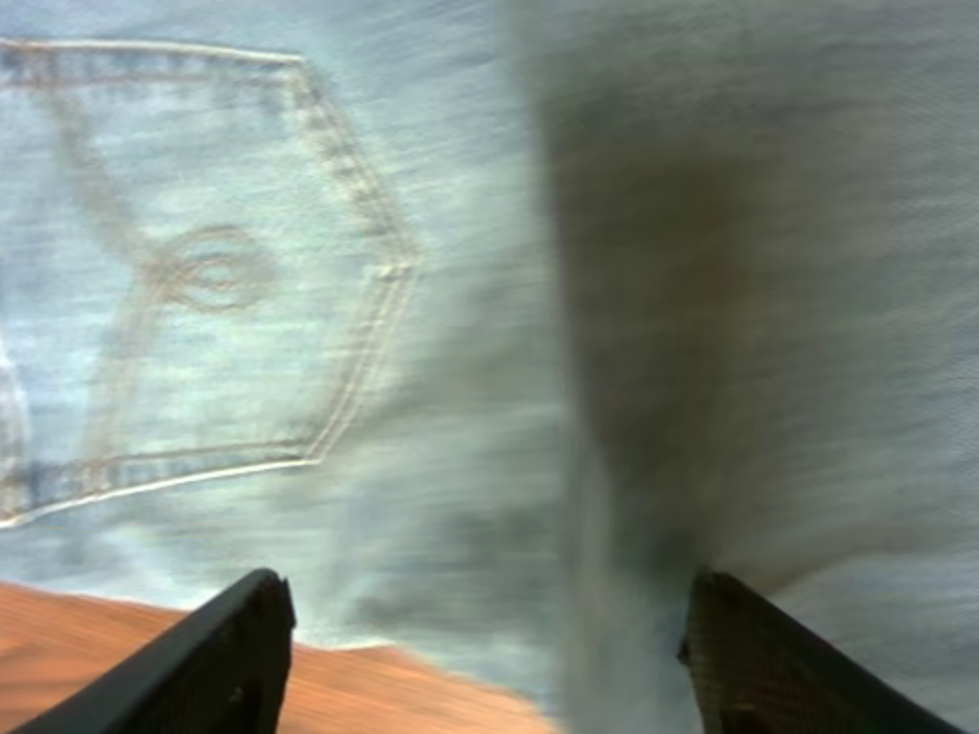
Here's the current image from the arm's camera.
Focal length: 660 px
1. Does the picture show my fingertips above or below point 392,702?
Above.
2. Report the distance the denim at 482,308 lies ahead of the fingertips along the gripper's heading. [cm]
10.4 cm.
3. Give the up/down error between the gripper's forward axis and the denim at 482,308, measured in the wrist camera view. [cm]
Up by 0.8 cm.
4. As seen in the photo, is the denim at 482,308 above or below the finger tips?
Above.
